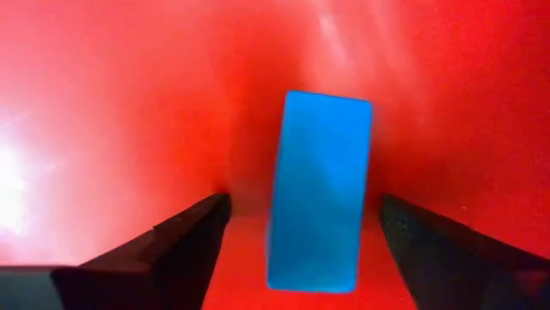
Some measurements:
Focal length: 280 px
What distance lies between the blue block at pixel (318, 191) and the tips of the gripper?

2.5 centimetres

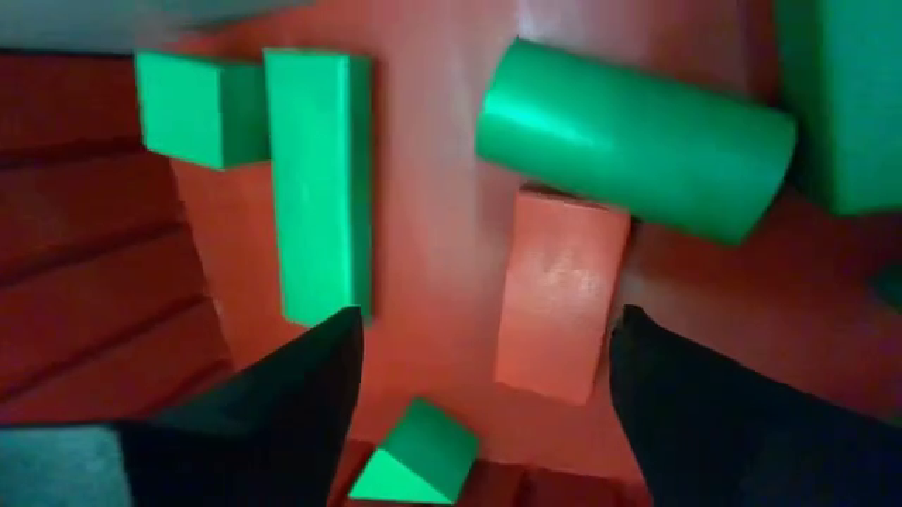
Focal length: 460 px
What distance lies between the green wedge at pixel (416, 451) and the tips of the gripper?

7.3 centimetres

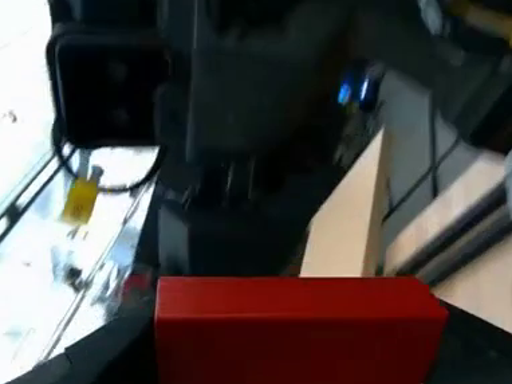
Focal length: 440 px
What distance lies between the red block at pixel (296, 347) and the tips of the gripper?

2.2 centimetres

